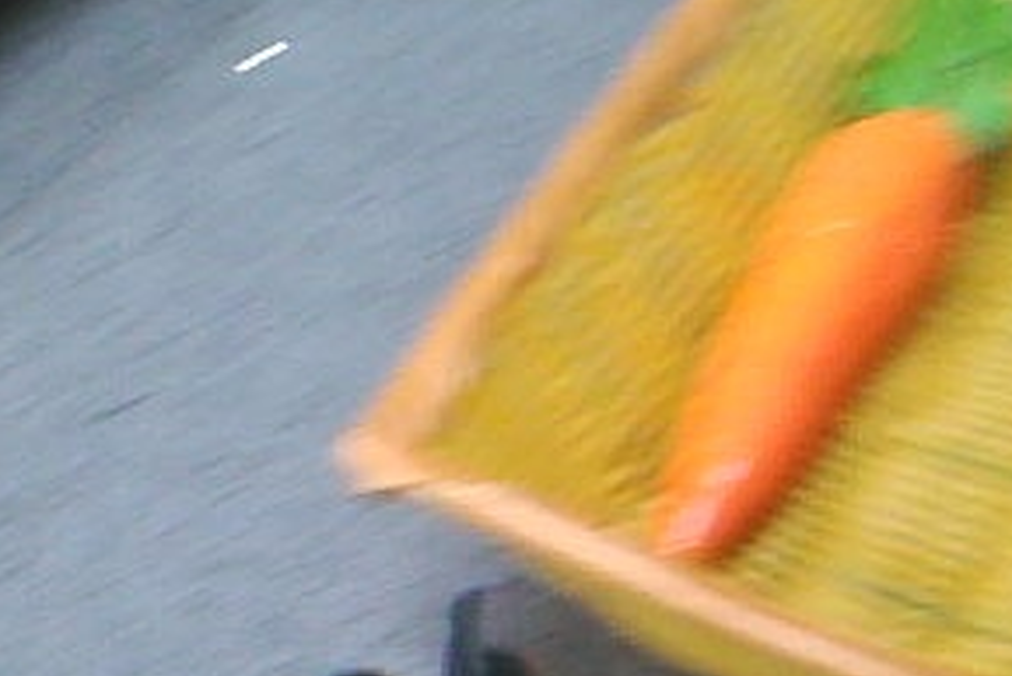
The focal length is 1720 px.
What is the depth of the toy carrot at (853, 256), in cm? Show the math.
Actual span ≈ 4.1 cm
Edge pixels: (772, 206), (924, 300)
Span in pixels = √((924 - 772)² + (300 - 206)²) = 179 px
Depth = focal length · actual span / span in pixels = 1720 · 4.1 / 179 = 39.4 cm
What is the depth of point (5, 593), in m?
0.381
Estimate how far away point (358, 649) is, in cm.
36.6
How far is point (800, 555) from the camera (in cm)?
36.9
